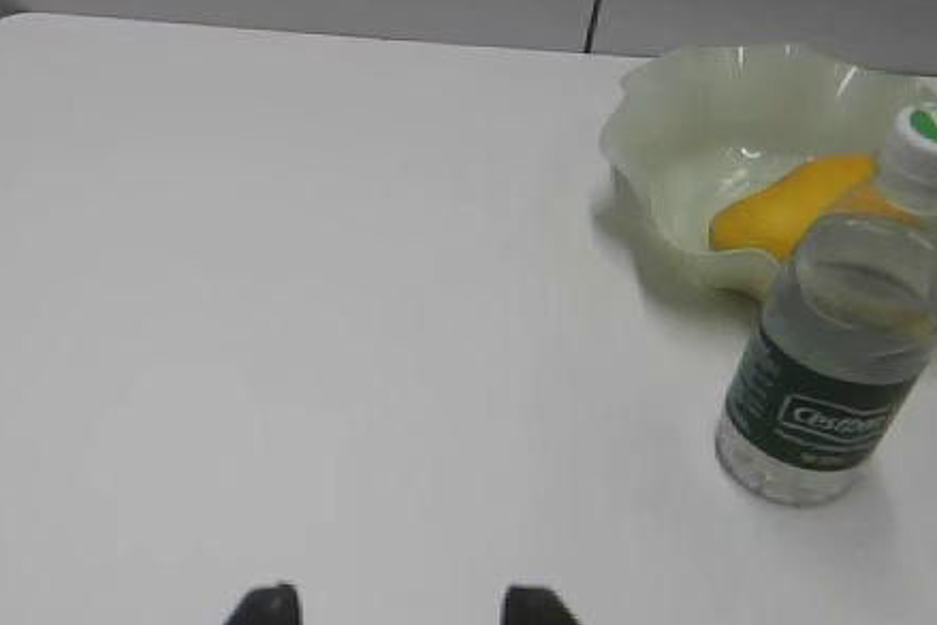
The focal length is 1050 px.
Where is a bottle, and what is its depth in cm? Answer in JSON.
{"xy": [835, 355], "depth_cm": 38.7}
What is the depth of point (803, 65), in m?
0.615
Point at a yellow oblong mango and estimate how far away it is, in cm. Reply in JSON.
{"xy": [769, 218], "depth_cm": 51.5}
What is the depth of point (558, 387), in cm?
48.8
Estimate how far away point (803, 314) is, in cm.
38.8
